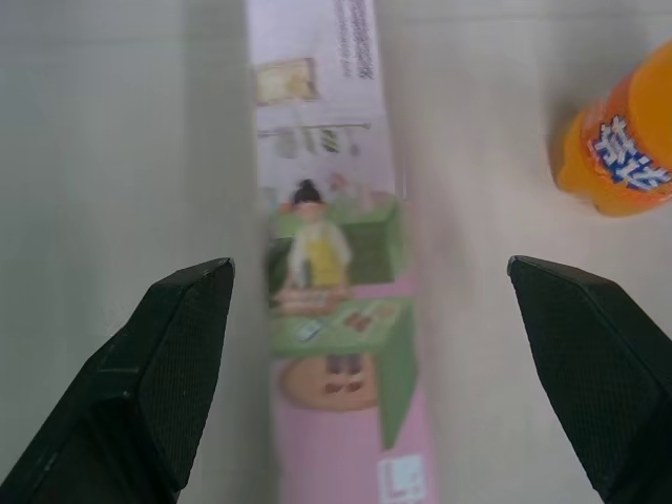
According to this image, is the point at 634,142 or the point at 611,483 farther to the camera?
the point at 634,142

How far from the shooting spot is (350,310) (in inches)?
5.96

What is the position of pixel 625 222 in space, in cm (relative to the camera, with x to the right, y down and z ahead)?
(15.0, -1.6, 21.2)

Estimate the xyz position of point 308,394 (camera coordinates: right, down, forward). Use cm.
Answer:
(-1.0, 5.0, 14.5)

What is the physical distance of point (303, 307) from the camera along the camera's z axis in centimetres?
15.1

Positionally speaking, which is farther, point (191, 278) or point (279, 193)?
point (279, 193)

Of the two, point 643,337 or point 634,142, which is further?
point 634,142

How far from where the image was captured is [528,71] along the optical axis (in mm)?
230

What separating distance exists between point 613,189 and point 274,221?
0.509 ft

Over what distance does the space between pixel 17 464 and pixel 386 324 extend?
4.55 inches

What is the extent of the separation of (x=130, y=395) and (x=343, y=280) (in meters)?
0.102

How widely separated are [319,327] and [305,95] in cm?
9.6

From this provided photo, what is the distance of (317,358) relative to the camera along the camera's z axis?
0.484 feet

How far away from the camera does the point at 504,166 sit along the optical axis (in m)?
0.217

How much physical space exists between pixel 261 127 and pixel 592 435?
0.149m

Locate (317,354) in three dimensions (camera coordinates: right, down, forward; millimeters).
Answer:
(-7, 36, 148)

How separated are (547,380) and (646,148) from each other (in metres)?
0.133

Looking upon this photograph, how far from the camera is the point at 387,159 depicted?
165 mm

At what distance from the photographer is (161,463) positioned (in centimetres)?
6.2

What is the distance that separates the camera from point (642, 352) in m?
0.061

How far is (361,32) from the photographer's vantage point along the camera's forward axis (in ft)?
0.587
